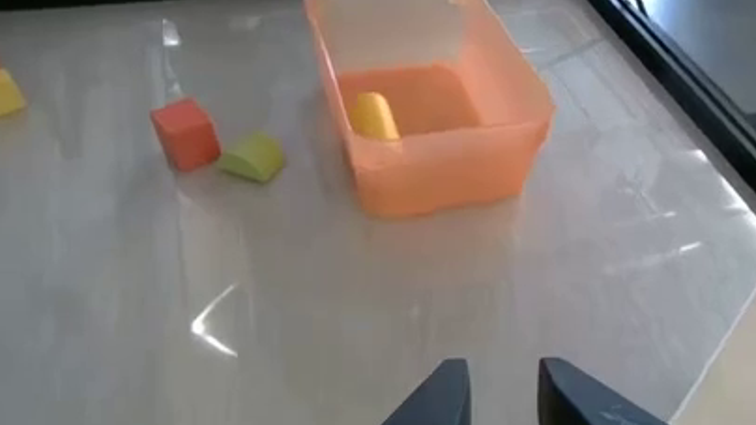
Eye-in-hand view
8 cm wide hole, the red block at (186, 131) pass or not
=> yep
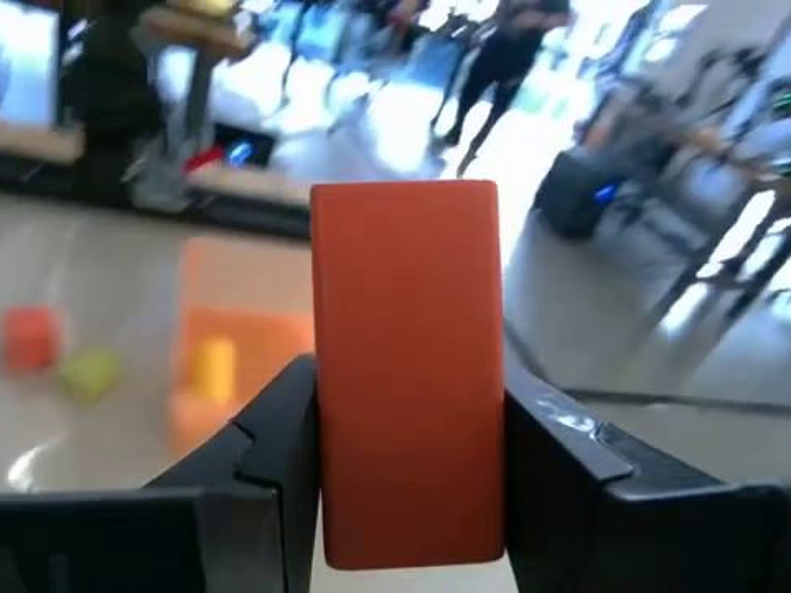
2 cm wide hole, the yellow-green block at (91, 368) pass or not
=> nope
